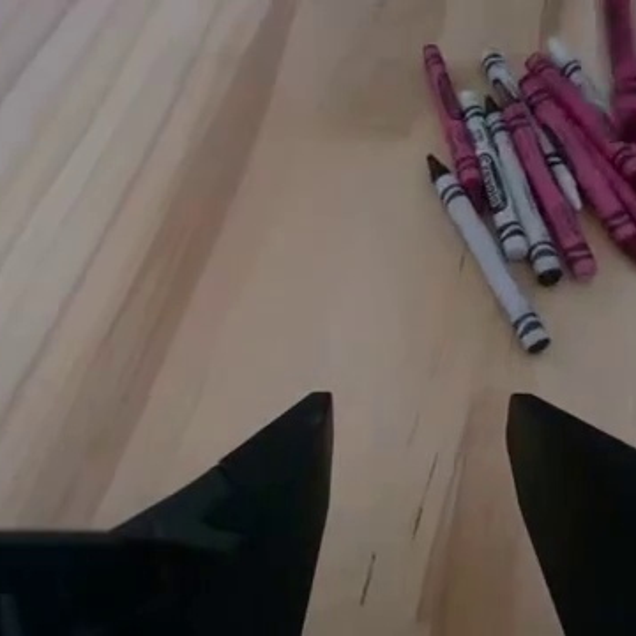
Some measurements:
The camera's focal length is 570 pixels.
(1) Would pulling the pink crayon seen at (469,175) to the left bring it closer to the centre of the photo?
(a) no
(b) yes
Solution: (b)
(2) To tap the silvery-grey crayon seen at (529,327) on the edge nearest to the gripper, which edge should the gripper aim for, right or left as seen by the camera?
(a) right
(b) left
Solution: (b)
